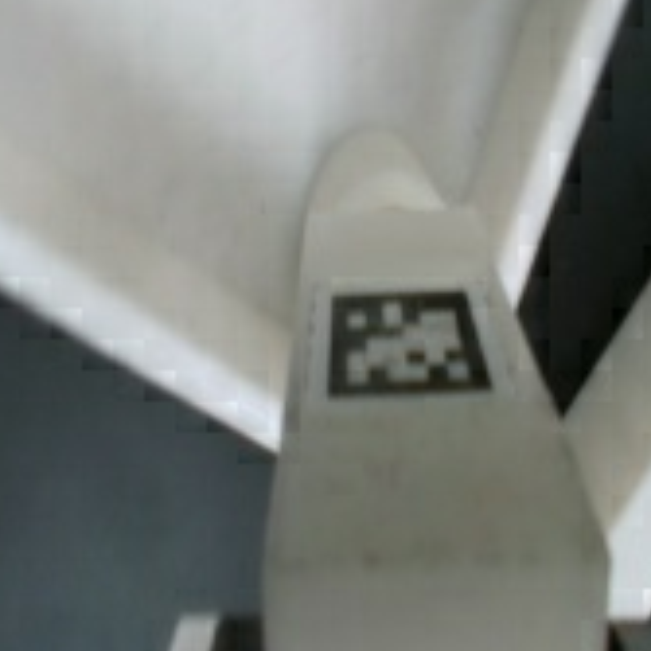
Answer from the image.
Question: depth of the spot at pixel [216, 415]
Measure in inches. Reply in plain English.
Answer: It's roughly 6.2 in from the lens.

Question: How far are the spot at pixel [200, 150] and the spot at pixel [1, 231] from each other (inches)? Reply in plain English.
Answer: approx 1.8 in

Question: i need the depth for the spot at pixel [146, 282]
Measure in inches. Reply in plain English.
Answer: 5.9 in from the camera.

